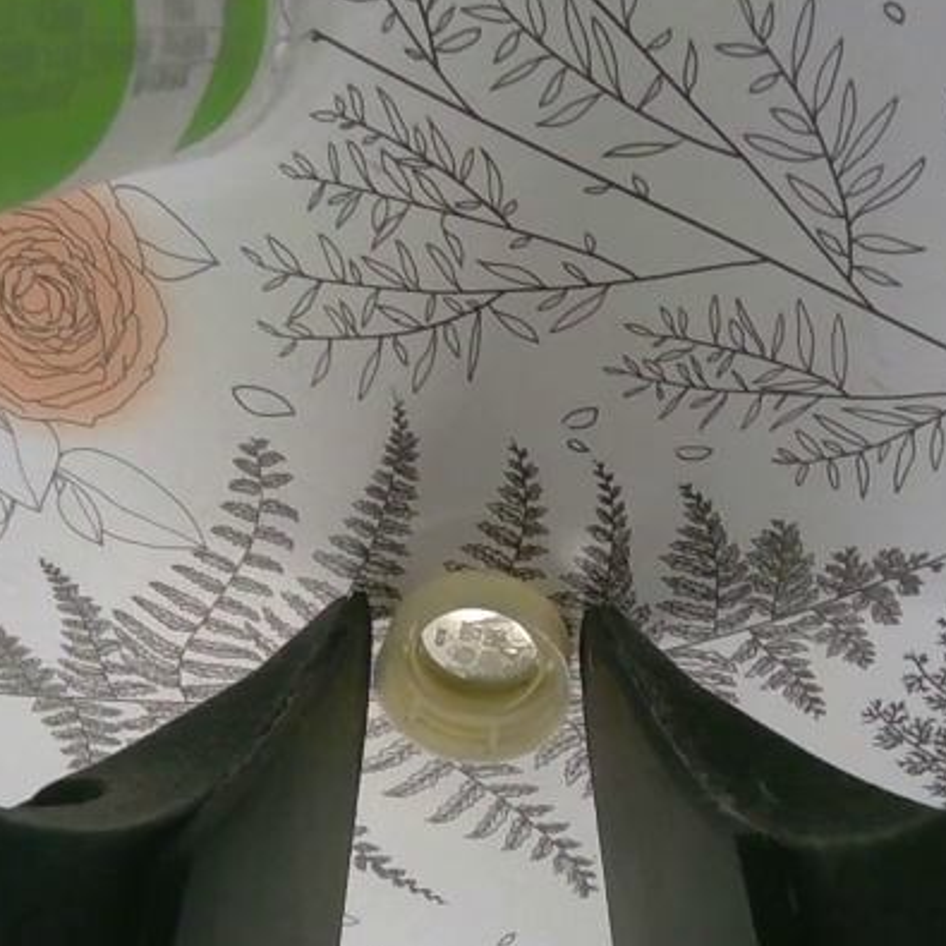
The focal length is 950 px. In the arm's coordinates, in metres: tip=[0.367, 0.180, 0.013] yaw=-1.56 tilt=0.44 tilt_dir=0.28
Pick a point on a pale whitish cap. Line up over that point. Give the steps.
Pale whitish cap: at (473, 678)
Spot straight below the gripper: (475, 622)
Error right in the picture ≈ 0.000 m
Error up in the picture ≈ -0.008 m
Picture right, in the arm's axes = (cos(yaw), sin(yaw)) = (cos(-1.56), sin(-1.56)) = (0.011, -1.000)
Picture up, in the arm's axes = (-sin(yaw), cos(yaw)) = (1.000, 0.011)
Move = error right * picture right + error up * picture up = 0.000 * (0.011, -1.000) + (-0.008) * (1.000, 0.011) = (-0.008, 0.000) m
Goal = tip + move = (0.367, 0.180) + (-0.008, 0.000) = (0.359, 0.180) m
Distance to move = sqrt((-0.008)^2 + 0.000^2) = 0.008 m
Lined up to begin with (within 0.02 m)? 0.008 < 0.02, so yes
